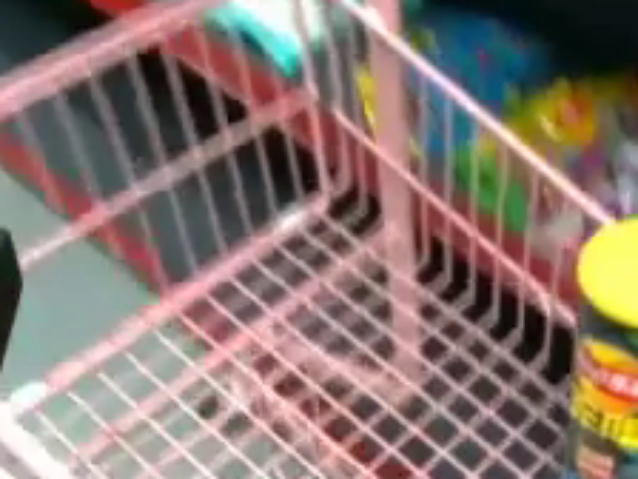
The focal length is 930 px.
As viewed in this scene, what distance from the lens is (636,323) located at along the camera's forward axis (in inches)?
16.19

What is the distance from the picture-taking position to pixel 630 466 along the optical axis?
0.461 metres

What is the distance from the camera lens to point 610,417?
0.446 metres

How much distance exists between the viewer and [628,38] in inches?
38.21

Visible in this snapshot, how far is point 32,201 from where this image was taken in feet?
5.361
